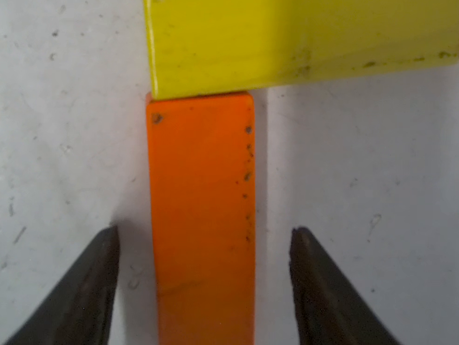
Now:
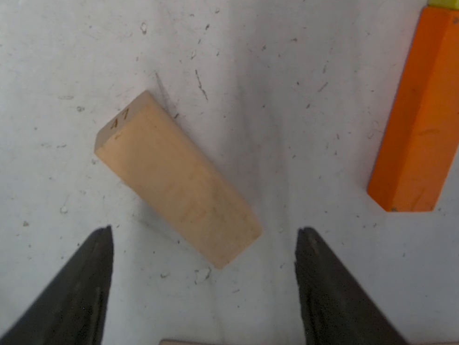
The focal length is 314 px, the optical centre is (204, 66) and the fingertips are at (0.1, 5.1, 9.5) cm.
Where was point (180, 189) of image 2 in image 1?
out of view
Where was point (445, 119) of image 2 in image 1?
[208, 262]
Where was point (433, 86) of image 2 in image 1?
[164, 222]
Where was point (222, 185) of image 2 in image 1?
out of view
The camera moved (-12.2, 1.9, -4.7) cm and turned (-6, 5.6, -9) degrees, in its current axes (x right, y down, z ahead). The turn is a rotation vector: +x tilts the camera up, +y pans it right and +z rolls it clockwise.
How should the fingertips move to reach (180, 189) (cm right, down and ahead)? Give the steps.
Match in image 1: out of view, so can't triangulate
Depth by eye ~ 12.0 cm
Right of the camera ~ -0.9 cm
Down from the camera ~ 4.4 cm
Offset = (right, down, depth) - fingertips = (-0.9, 4.4, 12.0) - (0.1, 5.1, 9.5) = (-1.0, -0.7, 2.5) cm
Is that point where the fingertips would close? no
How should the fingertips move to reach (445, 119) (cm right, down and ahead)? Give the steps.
Match in image 1: (208, 262)
Lens distortion: small
With the camera's turn undone = (208, 262) rotated by (6, -5.6, 9) degrees = (151, 216)
Disparity in x = 151 - 445 = -294 px
Pixels from centre = 151 - 204 = -53 px
Depth = (focal length * move right - pixels from centre * move ahead) / disparity = (314 * (-12.2) - (-53) * (-4.7)) / (-294) = (-3830.8 - 249.1) / (-294) = -4079.9 / (-294) = 13.9 cm
Right of the camera = (x - centre x) * depth / focal length = (445 - 204) * 13.9 / 314 = 10.7 cm
Down from the camera = (y - centre y) * depth / focal length = (119 - 66) * 13.9 / 314 = 2.3 cm
Offset = (right, down, depth) - fingertips = (10.7, 2.3, 13.9) - (0.1, 5.1, 9.5) = (10.6, -2.8, 4.4) cm
Is that point where the fingertips would close? no
